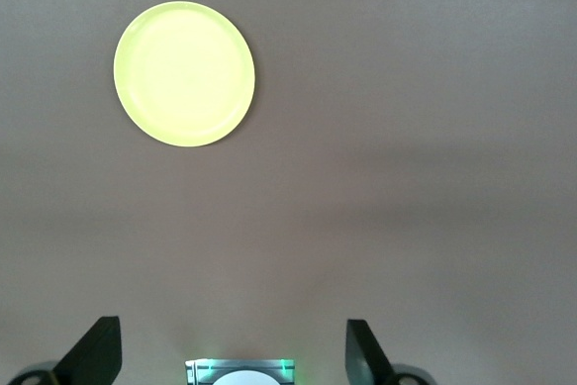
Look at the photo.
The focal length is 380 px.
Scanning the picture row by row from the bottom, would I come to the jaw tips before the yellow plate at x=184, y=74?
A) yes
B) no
A
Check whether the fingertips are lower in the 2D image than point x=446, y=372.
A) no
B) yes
A
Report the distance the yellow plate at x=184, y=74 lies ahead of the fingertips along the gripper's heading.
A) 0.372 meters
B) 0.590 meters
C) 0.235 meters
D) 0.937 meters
A
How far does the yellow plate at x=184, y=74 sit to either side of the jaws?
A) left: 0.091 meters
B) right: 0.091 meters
A
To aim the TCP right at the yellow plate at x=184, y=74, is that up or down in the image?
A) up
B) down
A
